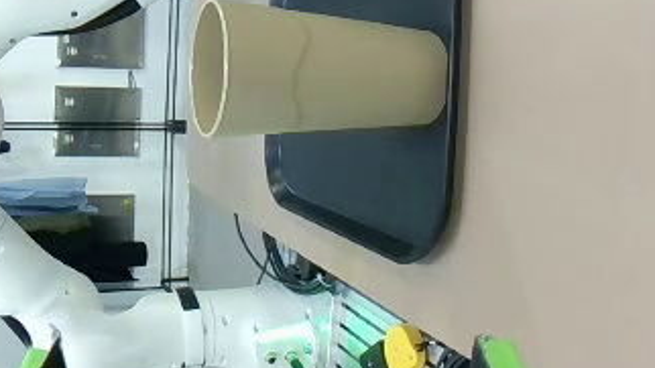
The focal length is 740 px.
width of the tan cup at [275, 72] in scene = 3 in
the tan cup at [275, 72] real-world length = 7 in
the tan cup at [275, 72] distance from lens = 17 in
